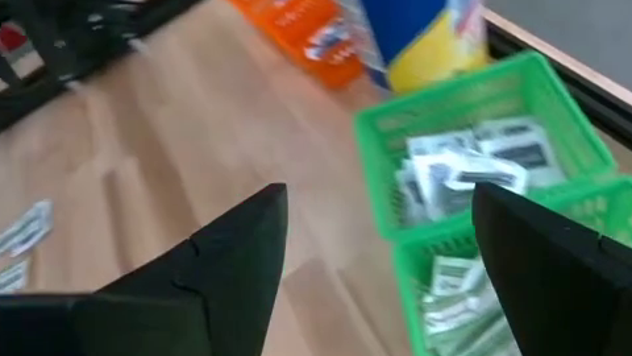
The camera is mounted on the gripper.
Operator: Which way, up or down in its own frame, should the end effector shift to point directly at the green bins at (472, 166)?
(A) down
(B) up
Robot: (A)
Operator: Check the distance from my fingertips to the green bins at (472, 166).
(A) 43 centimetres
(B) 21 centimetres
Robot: (B)
